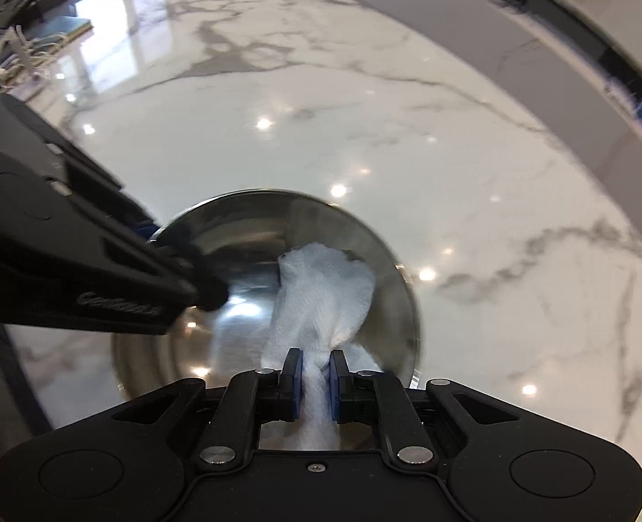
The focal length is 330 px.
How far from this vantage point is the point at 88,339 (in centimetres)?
17.4

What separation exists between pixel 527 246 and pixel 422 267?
112 millimetres

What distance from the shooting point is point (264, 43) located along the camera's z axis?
0.321 meters

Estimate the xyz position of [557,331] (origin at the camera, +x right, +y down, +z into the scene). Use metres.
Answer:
(0.195, 0.055, 0.223)

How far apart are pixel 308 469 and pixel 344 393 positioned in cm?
4.5

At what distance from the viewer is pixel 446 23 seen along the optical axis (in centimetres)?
103.3

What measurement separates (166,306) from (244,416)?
4.3 cm

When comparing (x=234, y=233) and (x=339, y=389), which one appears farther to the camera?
(x=234, y=233)

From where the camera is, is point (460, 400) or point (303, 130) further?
point (303, 130)

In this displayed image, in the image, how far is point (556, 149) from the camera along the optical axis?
0.327 m

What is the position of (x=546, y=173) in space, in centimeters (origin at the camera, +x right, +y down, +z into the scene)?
(24.7, -10.0, 30.2)

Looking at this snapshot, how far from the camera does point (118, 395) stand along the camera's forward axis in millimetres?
164

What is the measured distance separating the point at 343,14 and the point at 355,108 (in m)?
0.228

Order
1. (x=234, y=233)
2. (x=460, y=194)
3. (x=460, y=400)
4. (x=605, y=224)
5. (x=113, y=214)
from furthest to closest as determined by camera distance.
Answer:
(x=605, y=224)
(x=460, y=194)
(x=234, y=233)
(x=113, y=214)
(x=460, y=400)

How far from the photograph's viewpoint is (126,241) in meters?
0.088

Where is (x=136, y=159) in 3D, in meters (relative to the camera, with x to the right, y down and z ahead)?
(-0.147, -0.083, 0.233)

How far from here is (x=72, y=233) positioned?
6.0 cm

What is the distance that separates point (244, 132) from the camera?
257 mm

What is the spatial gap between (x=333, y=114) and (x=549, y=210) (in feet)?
0.751

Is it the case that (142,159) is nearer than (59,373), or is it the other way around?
(59,373)

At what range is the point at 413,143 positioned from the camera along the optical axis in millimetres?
278

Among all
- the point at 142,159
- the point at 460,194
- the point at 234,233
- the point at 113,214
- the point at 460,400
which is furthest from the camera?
the point at 460,194

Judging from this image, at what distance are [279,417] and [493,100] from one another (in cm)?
41.6
